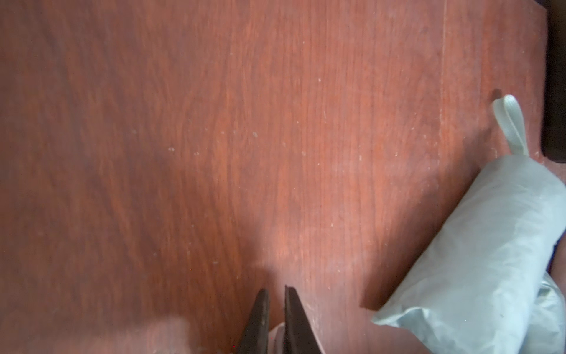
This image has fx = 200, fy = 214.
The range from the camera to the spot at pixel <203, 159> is 10 cm.
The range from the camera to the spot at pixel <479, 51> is 18 cm.
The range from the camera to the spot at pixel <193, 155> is 9 cm.
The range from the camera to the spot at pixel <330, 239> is 13 cm.
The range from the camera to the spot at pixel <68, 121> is 8 cm.
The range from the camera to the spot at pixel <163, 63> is 9 cm.
